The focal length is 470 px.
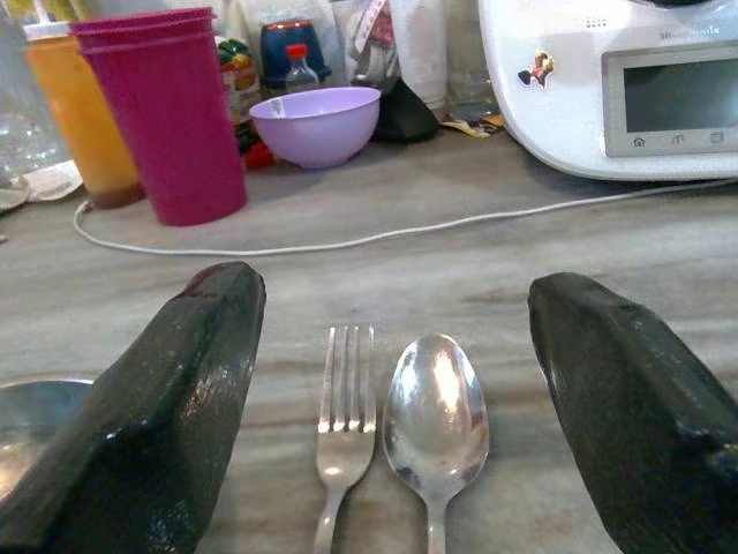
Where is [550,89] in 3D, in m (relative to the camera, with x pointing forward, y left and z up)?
(0.351, -0.138, 0.136)

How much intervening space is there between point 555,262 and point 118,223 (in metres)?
0.385

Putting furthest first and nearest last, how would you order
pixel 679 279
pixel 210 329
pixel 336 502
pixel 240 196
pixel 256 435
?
pixel 240 196 > pixel 679 279 > pixel 256 435 > pixel 336 502 > pixel 210 329

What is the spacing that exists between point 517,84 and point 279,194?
22.9 cm

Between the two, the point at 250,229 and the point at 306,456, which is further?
the point at 250,229

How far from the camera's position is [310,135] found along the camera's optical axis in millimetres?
454

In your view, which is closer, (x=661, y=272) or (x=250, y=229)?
(x=661, y=272)

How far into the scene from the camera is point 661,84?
0.329 m

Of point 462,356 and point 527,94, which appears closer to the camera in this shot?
point 462,356

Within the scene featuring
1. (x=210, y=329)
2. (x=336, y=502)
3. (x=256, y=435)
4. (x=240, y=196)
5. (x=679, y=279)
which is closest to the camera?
(x=210, y=329)

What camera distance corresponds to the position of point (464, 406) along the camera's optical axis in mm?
172

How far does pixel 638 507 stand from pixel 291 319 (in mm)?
214

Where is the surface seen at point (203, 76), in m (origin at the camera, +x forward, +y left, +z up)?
(0.369, 0.129, 0.153)

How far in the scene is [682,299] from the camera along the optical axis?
0.762 feet

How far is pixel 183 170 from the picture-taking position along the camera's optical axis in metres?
0.387

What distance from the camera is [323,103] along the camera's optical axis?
54.0 cm

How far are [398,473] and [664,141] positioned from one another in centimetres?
30.3

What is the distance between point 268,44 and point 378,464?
1.750 feet

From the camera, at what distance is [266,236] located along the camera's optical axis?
14.46 inches

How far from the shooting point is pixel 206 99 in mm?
377

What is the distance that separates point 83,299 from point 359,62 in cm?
40.9

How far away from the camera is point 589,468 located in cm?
7.7

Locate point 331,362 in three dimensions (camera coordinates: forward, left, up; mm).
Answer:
(220, 17, -43)
